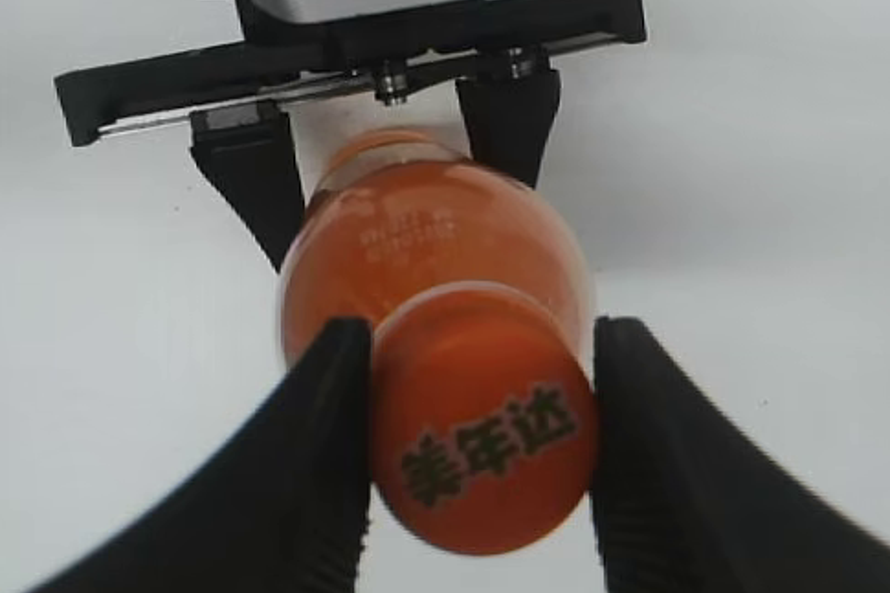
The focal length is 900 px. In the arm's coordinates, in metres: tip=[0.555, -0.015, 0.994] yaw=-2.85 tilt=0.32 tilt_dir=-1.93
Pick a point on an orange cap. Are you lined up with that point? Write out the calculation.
Orange cap: at (479, 436)
Where the gripper would land: (486, 390)
Gap right in the image ~ -0.004 m
Gap up in the image ~ 0.000 m
Image right, in the arm's axes = (cos(yaw), sin(yaw)) = (cos(-2.85), sin(-2.85)) = (-0.958, -0.287)
Image up, in the arm's axes = (-sin(yaw), cos(yaw)) = (0.287, -0.958)
Move = gap right * image right + gap up * image up = -0.004 * (-0.958, -0.287) + 0.000 * (0.287, -0.958) = (0.004, 0.001) m
Target = tip + move = (0.555, -0.015) + (0.004, 0.001) = (0.559, -0.014) m
Length of the move = sqrt(0.004**2 + 0.001**2) = 0.004 m
Lined up (within 0.02 m)? 0.004 < 0.02, so yes
